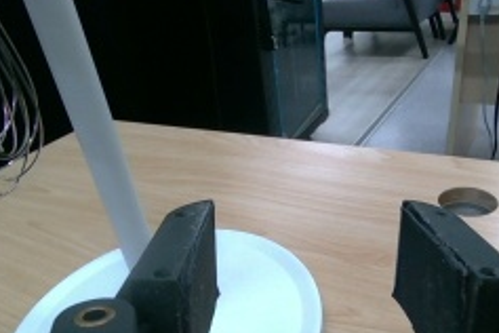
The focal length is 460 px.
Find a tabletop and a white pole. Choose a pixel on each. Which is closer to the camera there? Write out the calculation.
Tabletop: at (468, 199), depth ≈ 41.2 cm
White pole: at (83, 119), depth ≈ 21.7 cm
Compare the depths: 21.7 < 41.2
Closer to the camera: white pole
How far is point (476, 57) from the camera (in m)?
1.370
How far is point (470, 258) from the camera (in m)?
0.078
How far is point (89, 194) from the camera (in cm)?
49.4
